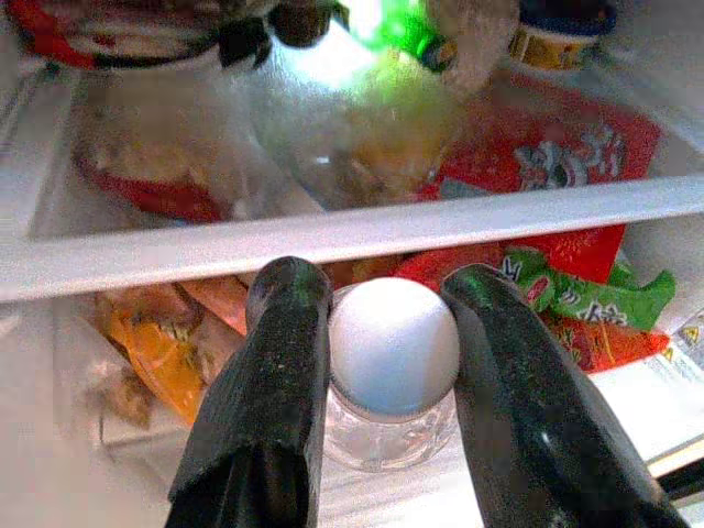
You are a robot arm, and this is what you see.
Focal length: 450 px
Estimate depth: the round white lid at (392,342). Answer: It's roughly 3.4 in from the lens.
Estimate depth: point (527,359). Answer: It's roughly 2.6 in from the lens.
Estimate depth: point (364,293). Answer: It's roughly 3.6 in from the lens.
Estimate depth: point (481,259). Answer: It's roughly 16.3 in from the lens.
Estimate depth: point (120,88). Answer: It's roughly 15.1 in from the lens.
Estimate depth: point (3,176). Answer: It's roughly 10.9 in from the lens.
